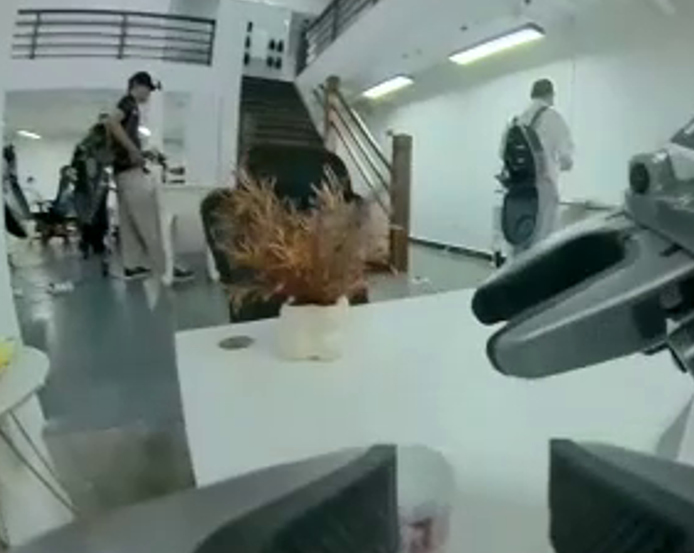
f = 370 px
distance camera point <569, 386>
(in inches) Number only.
=> 16.6
Which one is more in the foreground, point <589, 435> or point <265, 159>?
=> point <589, 435>
Depth to point <502, 117>, please. (in inches) Number only.
=> 139.2
